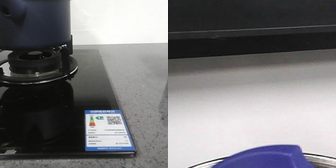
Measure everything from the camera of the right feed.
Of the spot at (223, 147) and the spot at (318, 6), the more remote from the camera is the spot at (223, 147).
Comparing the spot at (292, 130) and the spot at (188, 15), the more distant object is the spot at (292, 130).
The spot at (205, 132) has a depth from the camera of 0.40 meters.
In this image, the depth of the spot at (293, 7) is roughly 0.34 meters.
